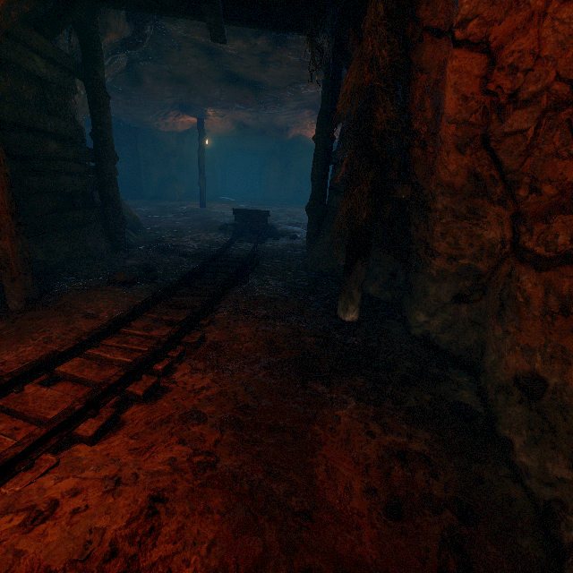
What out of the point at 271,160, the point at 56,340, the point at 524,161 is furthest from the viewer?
the point at 271,160

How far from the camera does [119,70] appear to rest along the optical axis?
878 centimetres

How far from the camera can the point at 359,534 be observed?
1534 millimetres

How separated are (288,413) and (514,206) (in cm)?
242

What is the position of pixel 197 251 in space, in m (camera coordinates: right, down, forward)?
(-2.07, -0.82, 6.65)

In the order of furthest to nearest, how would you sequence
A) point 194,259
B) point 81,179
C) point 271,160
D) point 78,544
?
point 271,160 > point 194,259 > point 81,179 > point 78,544

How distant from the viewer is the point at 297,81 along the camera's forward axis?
941 centimetres

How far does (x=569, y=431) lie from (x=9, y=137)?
5880 mm

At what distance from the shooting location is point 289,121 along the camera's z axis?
17328mm

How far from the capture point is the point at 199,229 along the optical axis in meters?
9.52

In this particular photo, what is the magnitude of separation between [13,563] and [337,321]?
3359mm

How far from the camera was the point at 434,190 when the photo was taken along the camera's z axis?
2.91 m

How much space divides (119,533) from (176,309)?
278 cm

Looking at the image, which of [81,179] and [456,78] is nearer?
[456,78]

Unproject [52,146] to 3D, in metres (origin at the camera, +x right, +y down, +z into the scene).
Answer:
(-3.41, -2.04, 4.17)

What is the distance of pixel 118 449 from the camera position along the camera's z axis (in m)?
1.84

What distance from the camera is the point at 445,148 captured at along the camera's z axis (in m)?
2.59

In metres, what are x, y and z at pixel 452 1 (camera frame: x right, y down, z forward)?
(1.42, -2.45, 2.46)

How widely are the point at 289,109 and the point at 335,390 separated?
47.8 ft

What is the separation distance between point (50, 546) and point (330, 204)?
566 centimetres

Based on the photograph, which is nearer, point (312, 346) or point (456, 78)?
point (456, 78)

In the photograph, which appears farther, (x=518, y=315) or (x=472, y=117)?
(x=472, y=117)

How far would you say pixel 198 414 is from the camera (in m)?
2.23
